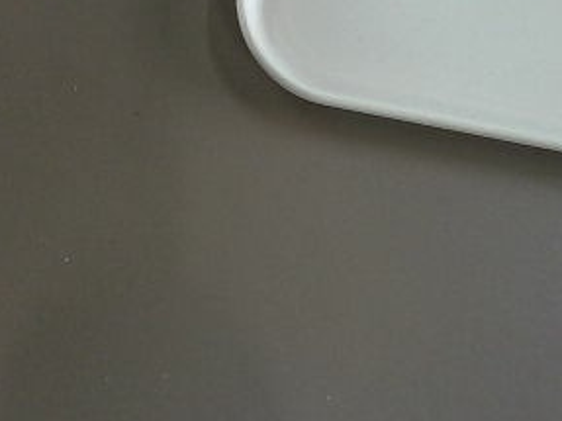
pixel (382, 14) depth: 30.5 cm
viewer distance to pixel (420, 32): 30.7 cm
distance between pixel (32, 161) and pixel (382, 14): 12.5 cm
real distance pixel (500, 116) to pixel (59, 249): 15.1 cm
line length pixel (421, 320) to pixel (420, 32): 9.6 cm
camera range to pixel (500, 116): 30.8 cm
